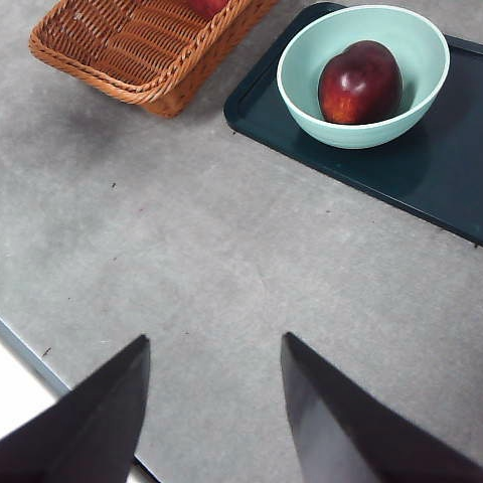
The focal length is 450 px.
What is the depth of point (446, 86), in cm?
37.4
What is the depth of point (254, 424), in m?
0.301
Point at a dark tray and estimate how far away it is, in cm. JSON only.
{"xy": [478, 151], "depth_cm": 34.0}
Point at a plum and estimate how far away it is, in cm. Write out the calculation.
Pixel: (359, 82)
Opposite edges: (319, 82), (400, 82)
Size in the image = 400 - 319 = 81 px
Actual size: about 5.9 cm
Depth = focal length * actual size / size in the image = 450 * 5.9 / 81 = 32.8 cm
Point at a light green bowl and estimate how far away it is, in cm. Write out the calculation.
Pixel: (416, 50)
Opposite edges: (294, 120), (434, 26)
Size in the image = sqrt((434 - 294)^2 + (120 - 26)^2) = 169 px
Actual size: about 11.9 cm
Depth = focal length * actual size / size in the image = 450 * 11.9 / 169 = 31.7 cm
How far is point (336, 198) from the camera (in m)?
0.358
